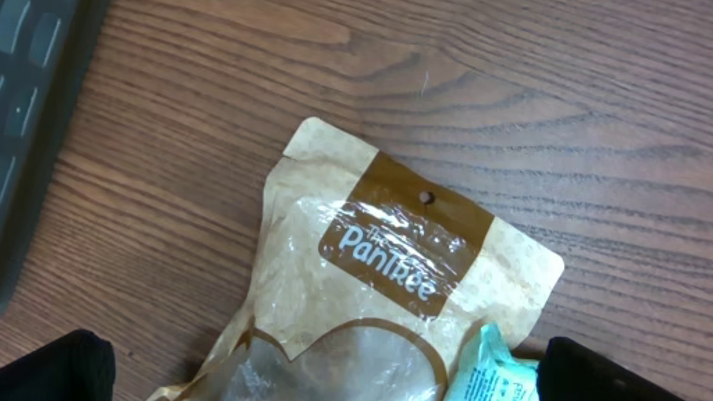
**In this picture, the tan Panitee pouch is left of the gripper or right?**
right

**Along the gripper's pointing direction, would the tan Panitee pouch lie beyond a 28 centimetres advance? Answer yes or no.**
no

